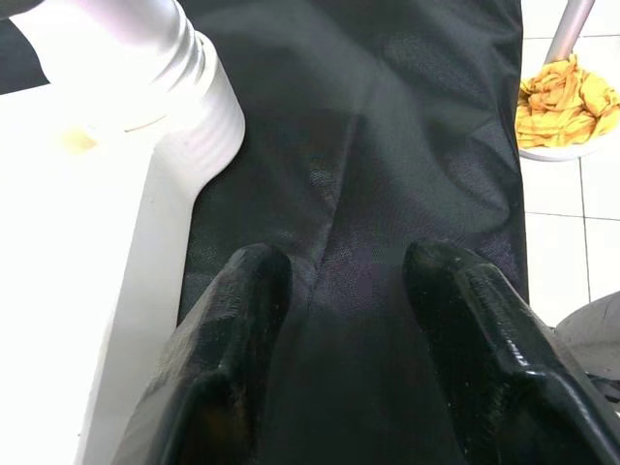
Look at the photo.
Depth to the point at (36, 126), please.
Approximately 13.7cm.
how far between the yellow cloth near (566, 97) and the ribbed white corner socket near (190, 115)
98.8cm
What's the camera's distance to the ribbed white corner socket near (190, 115)?
Somewhere near 12.1cm.
Could you estimate how much farther the yellow cloth near (566, 97) is from the camera than the point at (477, 197)?
It's 73.9cm deeper.
